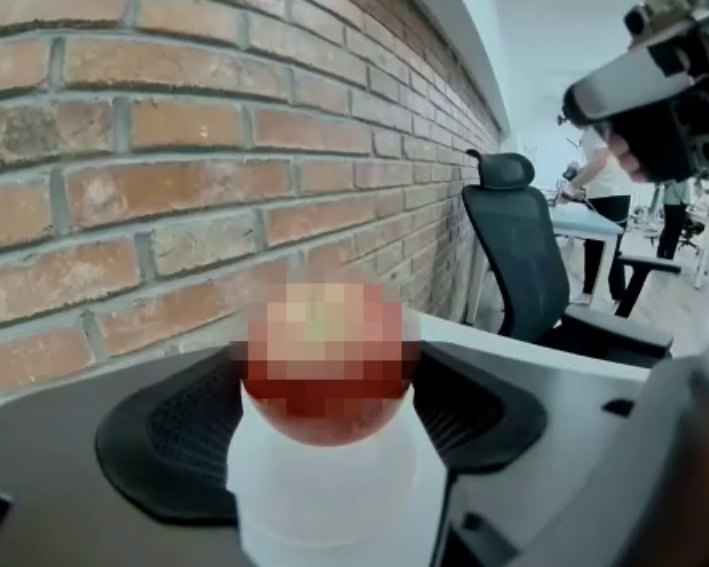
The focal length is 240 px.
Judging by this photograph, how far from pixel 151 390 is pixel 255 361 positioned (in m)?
0.034

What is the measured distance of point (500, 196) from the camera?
717mm

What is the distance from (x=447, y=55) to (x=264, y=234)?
904 millimetres

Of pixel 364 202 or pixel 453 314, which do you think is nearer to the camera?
pixel 364 202

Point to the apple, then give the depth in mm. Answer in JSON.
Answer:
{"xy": [328, 361], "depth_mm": 77}

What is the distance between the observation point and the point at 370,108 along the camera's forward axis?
13.21 inches

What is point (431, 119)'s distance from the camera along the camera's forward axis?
539mm

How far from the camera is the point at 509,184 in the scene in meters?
0.752

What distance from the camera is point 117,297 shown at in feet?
0.472

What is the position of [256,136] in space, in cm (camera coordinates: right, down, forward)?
(-10.0, -14.9, 20.5)

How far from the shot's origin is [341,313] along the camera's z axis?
0.283 feet

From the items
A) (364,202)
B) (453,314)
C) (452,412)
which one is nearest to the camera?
(452,412)

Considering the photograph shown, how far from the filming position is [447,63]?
592 millimetres

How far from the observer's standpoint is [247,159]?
8.08 inches

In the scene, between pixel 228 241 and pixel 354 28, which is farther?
pixel 354 28

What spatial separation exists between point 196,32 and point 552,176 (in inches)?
129.96

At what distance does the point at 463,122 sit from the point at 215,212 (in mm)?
1019

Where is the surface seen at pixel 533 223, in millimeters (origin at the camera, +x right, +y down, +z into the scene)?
(652, -191, 757)
